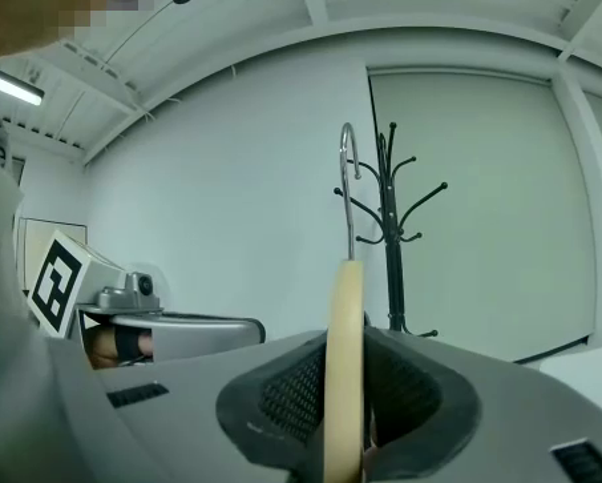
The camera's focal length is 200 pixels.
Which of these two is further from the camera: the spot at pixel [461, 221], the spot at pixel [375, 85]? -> The spot at pixel [375, 85], it's more distant.
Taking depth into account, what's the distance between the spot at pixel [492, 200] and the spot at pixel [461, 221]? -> Straight line: 24.3 cm.
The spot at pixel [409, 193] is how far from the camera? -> It's about 96.7 cm away.
